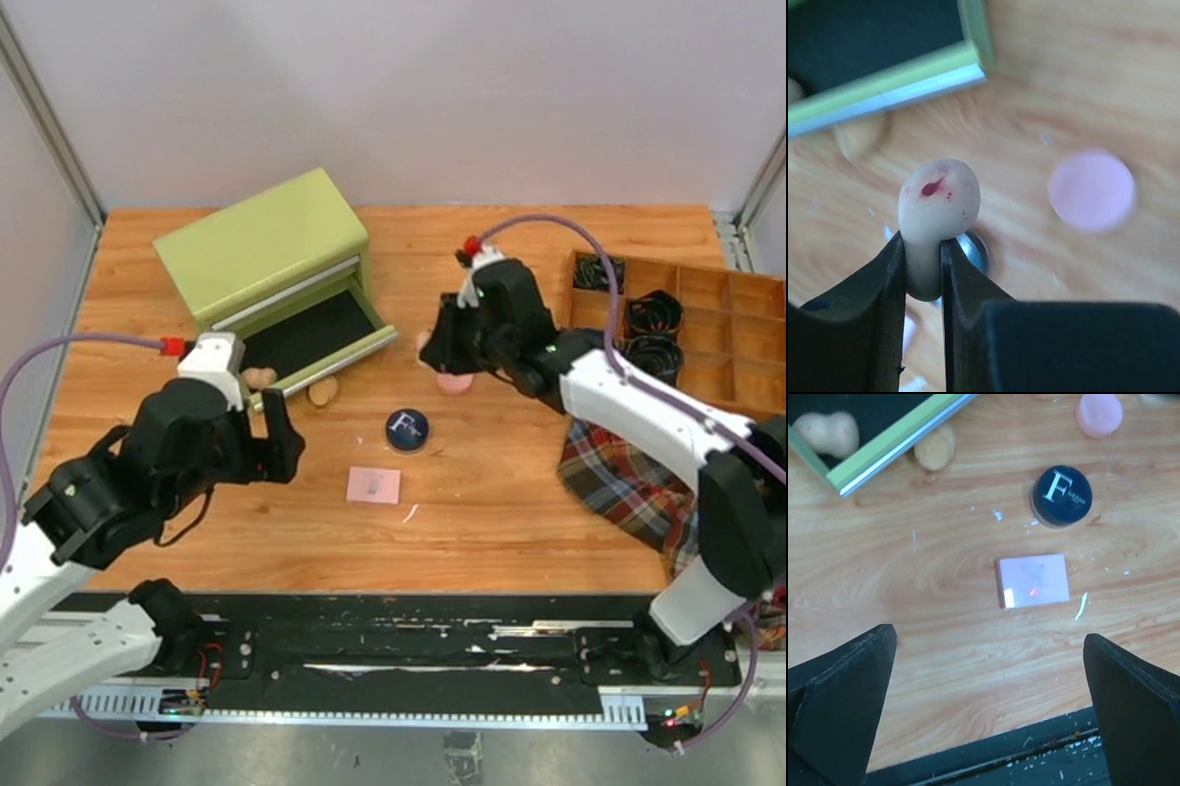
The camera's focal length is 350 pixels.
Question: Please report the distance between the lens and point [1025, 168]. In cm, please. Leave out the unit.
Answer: 27.9

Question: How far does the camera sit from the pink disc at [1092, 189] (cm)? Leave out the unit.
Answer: 24.8

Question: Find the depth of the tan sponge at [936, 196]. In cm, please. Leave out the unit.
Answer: 12.6

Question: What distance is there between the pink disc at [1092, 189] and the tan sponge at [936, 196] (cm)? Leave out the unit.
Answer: 15.1

